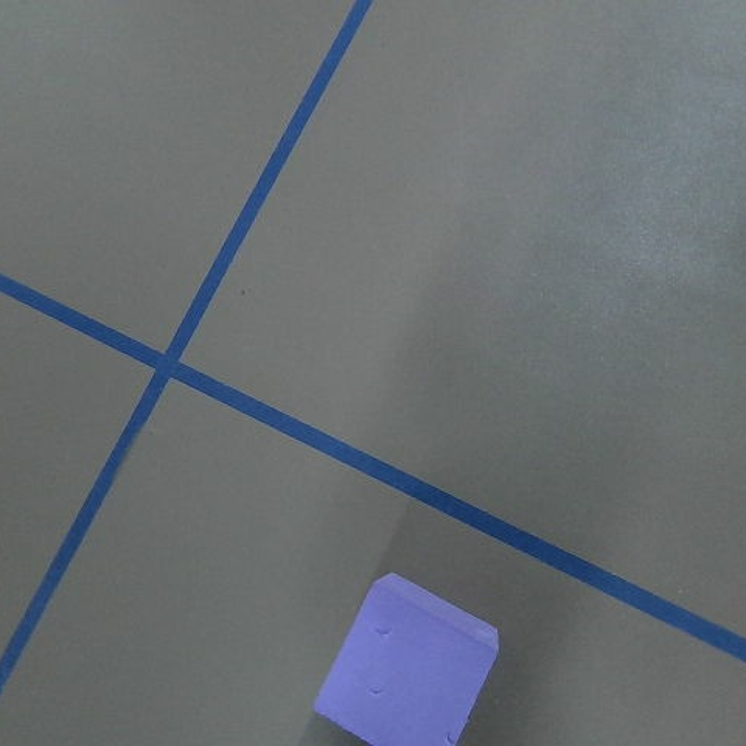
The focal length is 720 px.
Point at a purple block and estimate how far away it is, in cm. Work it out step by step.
Position in the image: (415, 659)
Edges: (345, 642), (473, 703)
Apparent size = √((473 - 345)² + (703 - 642)²) = 142 px
Physical size ≈ 6.0 cm
Depth = focal length · physical size / apparent size = 720 · 6.0 / 142 = 30.4 cm
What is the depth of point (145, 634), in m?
0.391
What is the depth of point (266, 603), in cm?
38.5
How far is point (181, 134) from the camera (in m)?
0.451
